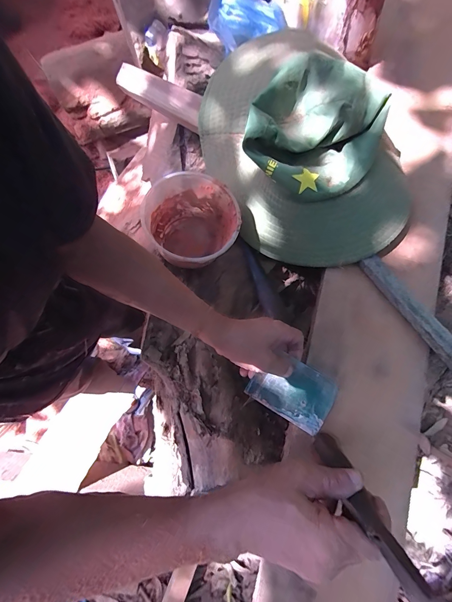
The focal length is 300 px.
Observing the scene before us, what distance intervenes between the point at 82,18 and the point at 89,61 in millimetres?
876

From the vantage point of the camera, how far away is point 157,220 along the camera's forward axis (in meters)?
0.483

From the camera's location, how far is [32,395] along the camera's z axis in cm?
53.0

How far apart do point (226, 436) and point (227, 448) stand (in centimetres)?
1.9

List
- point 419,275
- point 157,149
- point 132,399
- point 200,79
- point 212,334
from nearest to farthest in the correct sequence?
point 212,334 < point 419,275 < point 200,79 < point 157,149 < point 132,399

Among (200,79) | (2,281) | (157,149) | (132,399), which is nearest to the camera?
(2,281)

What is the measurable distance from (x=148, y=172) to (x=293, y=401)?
1.602 ft

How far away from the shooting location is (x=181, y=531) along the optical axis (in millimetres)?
249

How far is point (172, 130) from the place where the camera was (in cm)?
53.2

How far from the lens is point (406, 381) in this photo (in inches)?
16.77

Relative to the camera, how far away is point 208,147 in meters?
0.467

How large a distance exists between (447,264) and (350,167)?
0.264 meters

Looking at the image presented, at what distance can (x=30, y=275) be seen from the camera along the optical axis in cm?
30.0

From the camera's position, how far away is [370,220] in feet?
1.359

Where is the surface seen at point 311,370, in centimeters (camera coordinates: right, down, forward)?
(12.0, 9.7, 42.3)

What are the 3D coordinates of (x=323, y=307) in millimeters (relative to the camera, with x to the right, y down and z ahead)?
(143, 9, 446)

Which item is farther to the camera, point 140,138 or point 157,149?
point 140,138

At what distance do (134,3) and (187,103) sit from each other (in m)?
0.537

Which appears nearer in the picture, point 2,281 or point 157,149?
point 2,281

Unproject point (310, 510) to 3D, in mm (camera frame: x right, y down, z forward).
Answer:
(67, 166, 240)

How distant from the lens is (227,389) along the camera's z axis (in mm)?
508

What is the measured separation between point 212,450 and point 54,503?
0.844ft
